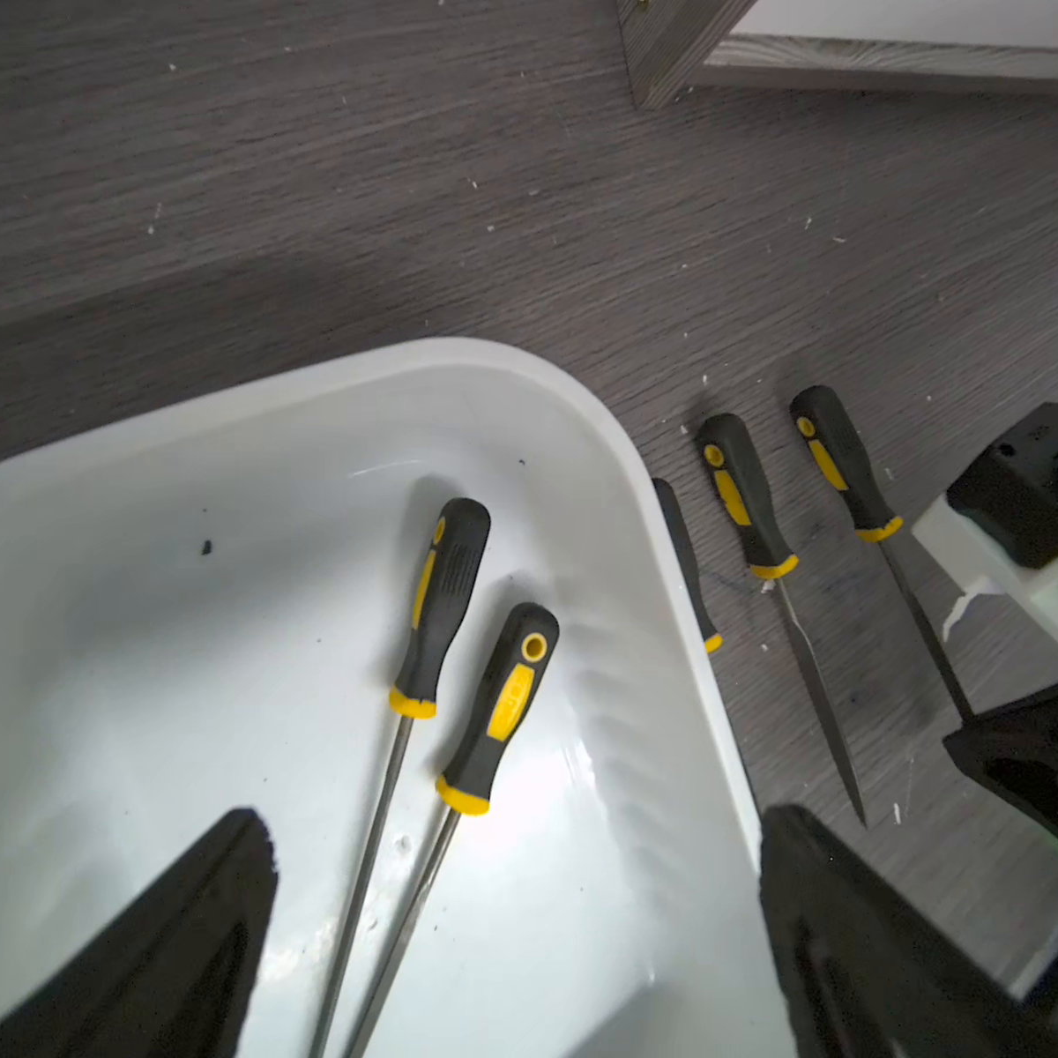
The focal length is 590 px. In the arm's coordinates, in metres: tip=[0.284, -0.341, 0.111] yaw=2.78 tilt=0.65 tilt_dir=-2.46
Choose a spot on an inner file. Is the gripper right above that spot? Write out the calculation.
Inner file: at (436, 608)
Spot straight below the gripper: (405, 721)
Error right in the picture ≈ 0.007 m
Error up in the picture ≈ 0.030 m
Picture right, in the arm's axes = (cos(yaw), sin(yaw)) = (cos(2.78), sin(2.78)) = (-0.935, 0.354)
Picture up, in the arm's axes = (-sin(yaw), cos(yaw)) = (-0.354, -0.935)
Move = error right × picture right + error up × picture up = 0.007 × (-0.935, 0.354) + 0.030 × (-0.354, -0.935) = (-0.017, -0.026) m
Target = tip + move = (0.284, -0.341) + (-0.017, -0.026) = (0.267, -0.367) m
Length of the move = √((-0.017)² + (-0.026)²) = 0.031 m
Lined up (within 0.02 m)? 0.031 ≥ 0.02, so no
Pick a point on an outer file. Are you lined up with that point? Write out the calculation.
Outer file: at (499, 709)
Spot straight below the gripper: (405, 721)
Error right in the picture ≈ 0.027 m
Error up in the picture ≈ 0.002 m
Picture right, in the arm's axes = (cos(yaw), sin(yaw)) = (cos(2.78), sin(2.78)) = (-0.935, 0.354)
Picture up, in the arm's axes = (-sin(yaw), cos(yaw)) = (-0.354, -0.935)
Move = error right × picture right + error up × picture up = 0.027 × (-0.935, 0.354) + 0.002 × (-0.354, -0.935) = (-0.026, 0.008) m
Target = tip + move = (0.284, -0.341) + (-0.026, 0.008) = (0.258, -0.333) m
Length of the move = √((-0.026)² + 0.008²) = 0.027 m
Lined up (within 0.02 m)? 0.027 ≥ 0.02, so no
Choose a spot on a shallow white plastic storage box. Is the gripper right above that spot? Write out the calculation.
Shallow white plastic storage box: at (448, 353)
Spot straight below the gripper: (405, 721)
Error right in the picture ≈ -0.004 m
Error up in the picture ≈ 0.083 m
Picture right, in the arm's axes = (cos(yaw), sin(yaw)) = (cos(2.78), sin(2.78)) = (-0.935, 0.354)
Picture up, in the arm's axes = (-sin(yaw), cos(yaw)) = (-0.354, -0.935)
Move = error right × picture right + error up × picture up = -0.004 × (-0.935, 0.354) + 0.083 × (-0.354, -0.935) = (-0.026, -0.079) m
Target = tip + move = (0.284, -0.341) + (-0.026, -0.079) = (0.258, -0.420) m
Length of the move = √((-0.026)² + (-0.079)²) = 0.083 m
Lined up (within 0.02 m)? 0.083 ≥ 0.02, so no
